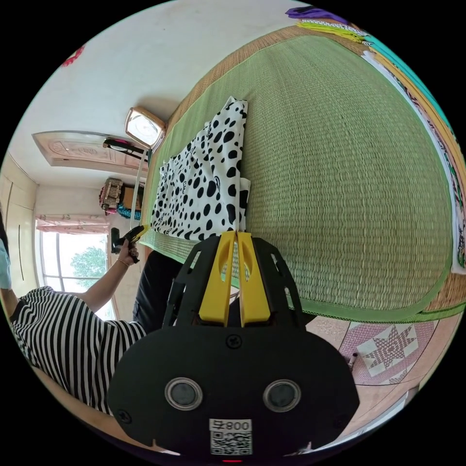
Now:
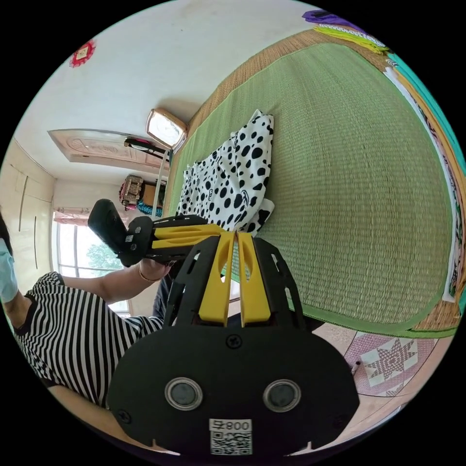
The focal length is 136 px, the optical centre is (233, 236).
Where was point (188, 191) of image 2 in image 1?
[164, 187]
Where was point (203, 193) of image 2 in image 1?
[178, 187]
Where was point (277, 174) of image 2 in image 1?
[251, 154]
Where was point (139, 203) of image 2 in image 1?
[119, 207]
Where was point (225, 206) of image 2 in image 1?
[199, 196]
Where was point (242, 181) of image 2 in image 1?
[213, 166]
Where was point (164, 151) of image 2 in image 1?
[143, 151]
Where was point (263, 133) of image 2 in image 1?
[236, 118]
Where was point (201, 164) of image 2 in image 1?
[176, 158]
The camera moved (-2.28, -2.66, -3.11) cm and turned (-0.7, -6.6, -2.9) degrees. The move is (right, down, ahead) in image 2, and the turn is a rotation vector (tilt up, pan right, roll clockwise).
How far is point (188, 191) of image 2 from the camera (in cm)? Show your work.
In image 1: (164, 187)
Lens distortion: too large to triangulate
Depth ≈ 59.6 cm
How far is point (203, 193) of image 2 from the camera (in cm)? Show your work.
In image 1: (178, 187)
Lens distortion: too large to triangulate
Depth ≈ 48.2 cm
